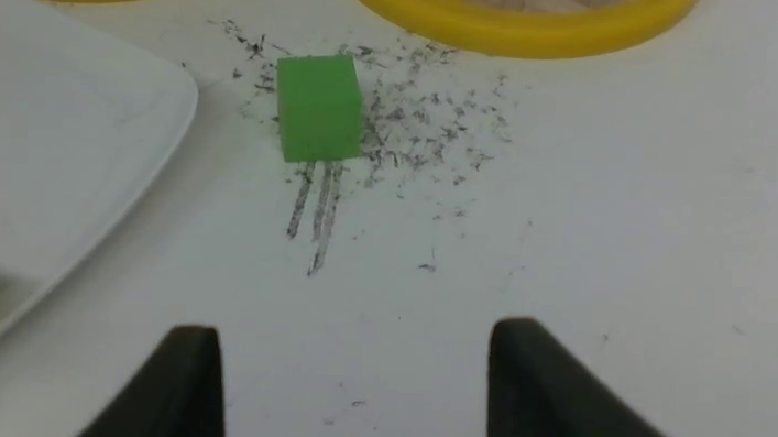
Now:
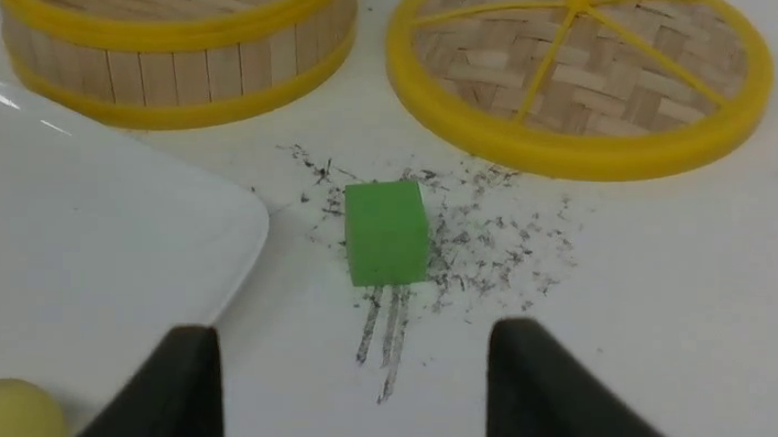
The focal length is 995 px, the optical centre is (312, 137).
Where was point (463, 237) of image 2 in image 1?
[398, 113]
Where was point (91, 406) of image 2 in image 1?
[14, 281]
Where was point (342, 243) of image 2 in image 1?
[275, 119]
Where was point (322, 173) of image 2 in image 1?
[256, 48]
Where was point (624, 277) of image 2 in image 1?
[557, 154]
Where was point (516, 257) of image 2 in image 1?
[451, 133]
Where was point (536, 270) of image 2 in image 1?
[470, 146]
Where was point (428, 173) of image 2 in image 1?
[364, 49]
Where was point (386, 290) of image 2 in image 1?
[319, 165]
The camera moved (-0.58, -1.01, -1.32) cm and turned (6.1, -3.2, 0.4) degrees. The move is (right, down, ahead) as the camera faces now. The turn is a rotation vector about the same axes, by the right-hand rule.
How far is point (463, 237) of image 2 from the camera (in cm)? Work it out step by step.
Match in image 1: (398, 113)
Lens distortion: small
Corrected for the turn = (398, 113) rotated by (-6.1, 3.2, -0.4) degrees = (455, 219)
Shift in y = 219 - 237 = -18 px
Pixels from centre = 219 - 137 = 82 px
Depth = (focal length * move down - pixels from centre * move ahead) / shift = (995 * (-1.01) - 82 * (-1.32)) / (-18) = (-1004.95 - (-108.24)) / (-18) = -896.71 / (-18) = 49.8 cm
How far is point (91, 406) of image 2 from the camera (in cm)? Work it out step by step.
Match in image 1: (14, 281)
Lens distortion: small
Corrected for the turn = (14, 281) rotated by (-6.1, 3.2, -0.4) degrees = (69, 390)
Shift in x = 69 - 91 = -22 px
Pixels from centre = 69 - 312 = -243 px
Depth = (focal length * move right - pixels from centre * move ahead) / shift = (995 * (-0.58) - (-243) * (-1.32)) / (-22) = (-577.1 - 320.76) / (-22) = -897.86 / (-22) = 40.8 cm
